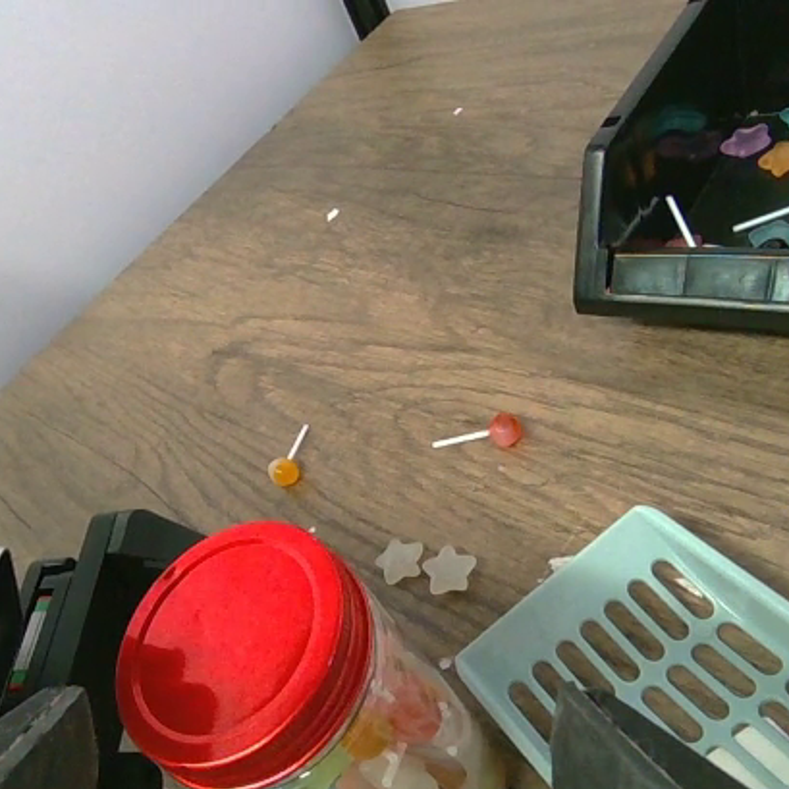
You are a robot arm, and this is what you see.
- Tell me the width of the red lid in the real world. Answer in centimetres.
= 6.0
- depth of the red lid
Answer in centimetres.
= 17.0
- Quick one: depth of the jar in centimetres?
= 16.1
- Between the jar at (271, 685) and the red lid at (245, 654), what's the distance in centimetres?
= 1.2
